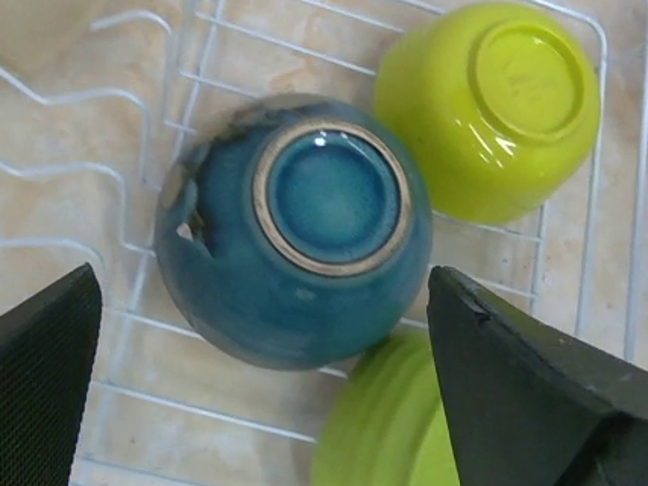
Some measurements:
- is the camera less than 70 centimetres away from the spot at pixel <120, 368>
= Yes.
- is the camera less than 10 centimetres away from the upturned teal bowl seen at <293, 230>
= No.
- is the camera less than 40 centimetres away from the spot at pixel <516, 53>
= Yes.
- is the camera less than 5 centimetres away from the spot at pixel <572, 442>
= No.
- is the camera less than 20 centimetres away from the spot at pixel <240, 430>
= No.
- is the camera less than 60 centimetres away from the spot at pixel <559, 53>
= Yes.
